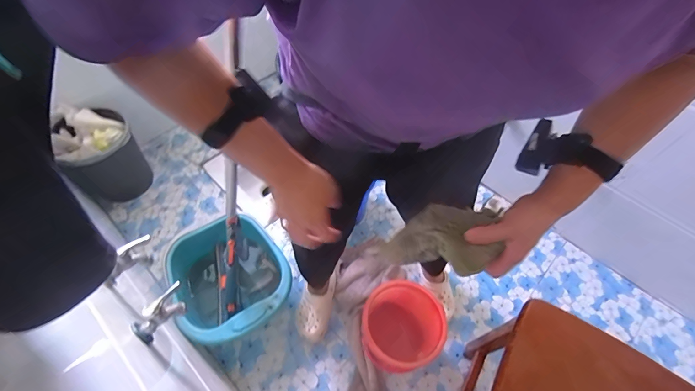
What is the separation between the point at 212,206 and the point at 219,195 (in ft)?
0.182

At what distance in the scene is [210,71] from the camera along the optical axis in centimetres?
31.1

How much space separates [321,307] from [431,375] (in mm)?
387

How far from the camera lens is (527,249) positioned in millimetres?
418

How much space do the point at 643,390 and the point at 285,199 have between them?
707mm

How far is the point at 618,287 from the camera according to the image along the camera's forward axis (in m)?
1.173

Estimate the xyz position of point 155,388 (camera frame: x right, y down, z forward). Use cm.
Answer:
(-46.1, 46.6, 80.1)

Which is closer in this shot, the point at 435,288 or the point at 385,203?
the point at 435,288

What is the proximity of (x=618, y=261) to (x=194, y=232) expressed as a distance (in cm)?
148.6

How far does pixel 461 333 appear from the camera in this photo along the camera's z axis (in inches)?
41.62

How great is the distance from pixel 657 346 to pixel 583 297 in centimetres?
23.9

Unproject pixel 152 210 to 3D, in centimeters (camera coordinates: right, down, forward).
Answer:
(-72.8, 5.7, 124.3)

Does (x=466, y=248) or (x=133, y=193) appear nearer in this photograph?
(x=466, y=248)

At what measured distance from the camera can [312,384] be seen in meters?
0.958

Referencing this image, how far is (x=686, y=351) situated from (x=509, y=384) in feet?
3.062

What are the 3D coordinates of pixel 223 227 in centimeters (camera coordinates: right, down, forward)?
(-39.7, 10.2, 106.5)

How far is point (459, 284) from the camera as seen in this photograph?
3.745 ft

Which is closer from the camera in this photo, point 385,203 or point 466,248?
point 466,248

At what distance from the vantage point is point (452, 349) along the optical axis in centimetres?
103.7

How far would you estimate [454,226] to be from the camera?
1.436 feet

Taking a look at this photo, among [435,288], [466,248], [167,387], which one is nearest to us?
[466,248]

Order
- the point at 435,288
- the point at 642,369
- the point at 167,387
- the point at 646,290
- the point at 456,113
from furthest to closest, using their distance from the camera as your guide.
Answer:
the point at 646,290
the point at 435,288
the point at 167,387
the point at 642,369
the point at 456,113

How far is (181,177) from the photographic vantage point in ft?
4.419
